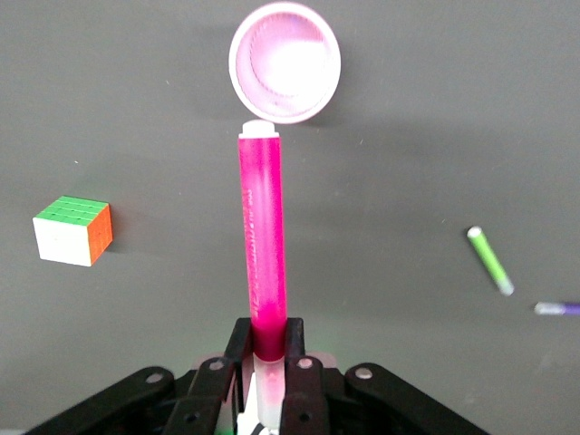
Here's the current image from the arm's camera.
In the actual world, the point at (364, 178) is how far from the point at (529, 250)? Answer in cm.
approx 26.2 cm
At what distance from the camera does the point at (12, 132) appear? Answer in cm.
The camera is 41.2 cm from the point at (12, 132).
does the point at (513, 359) sit closer to the lens than the point at (191, 212) does
no
